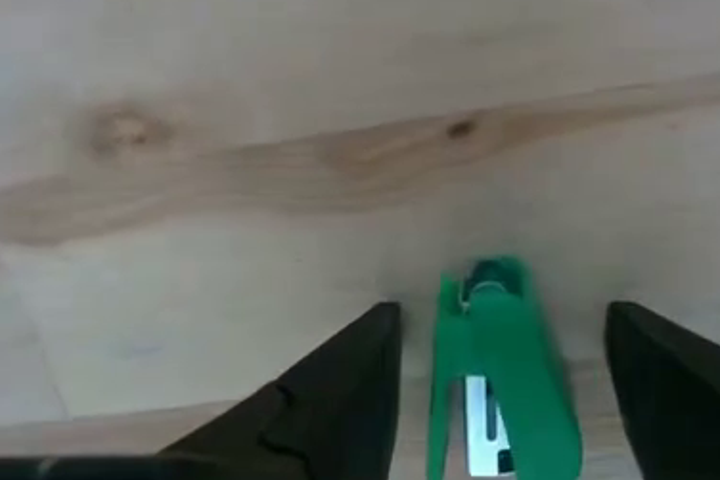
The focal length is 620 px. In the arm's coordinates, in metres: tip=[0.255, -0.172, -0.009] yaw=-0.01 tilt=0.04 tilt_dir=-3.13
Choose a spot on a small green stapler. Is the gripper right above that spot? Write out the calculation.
Small green stapler: at (508, 410)
Where the gripper would land: (502, 322)
Gap right in the picture ~ 0.001 m
Gap up in the picture ~ -0.008 m
Picture right, in the arm's axes = (cos(yaw), sin(yaw)) = (cos(-0.01), sin(-0.01)) = (1.000, -0.010)
Picture up, in the arm's axes = (-sin(yaw), cos(yaw)) = (0.010, 1.000)
Move = gap right * picture right + gap up * picture up = 0.001 * (1.000, -0.010) + (-0.008) * (0.010, 1.000) = (0.001, -0.008) m
Target = tip + move = (0.255, -0.172) + (0.001, -0.008) = (0.256, -0.180) m
Length of the move = sqrt(0.001**2 + (-0.008)**2) = 0.008 m
Lined up (within 0.02 m)? 0.008 < 0.02, so yes
